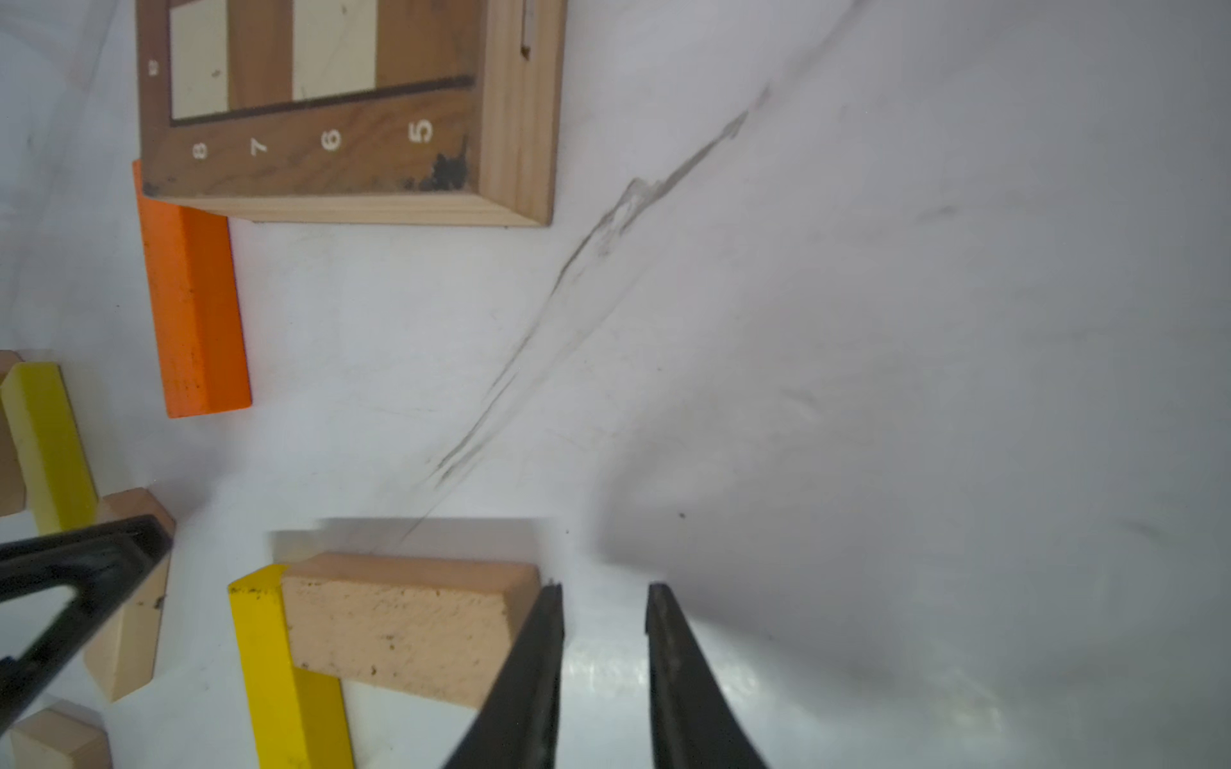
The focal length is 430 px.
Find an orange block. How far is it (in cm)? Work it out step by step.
Position in the image: (186, 236)
Opposite edges: (150, 290), (234, 278)
Apparent size = sqrt((234 - 150)^2 + (290 - 278)^2) = 85 px
Physical size ≈ 2.8 cm
Distance from the camera = focal length * physical size / apparent size = 430 * 2.8 / 85 = 14.2 cm
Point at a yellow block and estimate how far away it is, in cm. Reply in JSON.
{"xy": [297, 709], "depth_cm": 13.3}
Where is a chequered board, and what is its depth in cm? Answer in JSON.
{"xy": [258, 54], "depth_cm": 9.5}
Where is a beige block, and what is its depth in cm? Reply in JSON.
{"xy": [412, 626], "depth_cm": 11.0}
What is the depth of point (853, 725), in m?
0.085
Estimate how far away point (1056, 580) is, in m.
0.071
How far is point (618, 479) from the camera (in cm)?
10.0
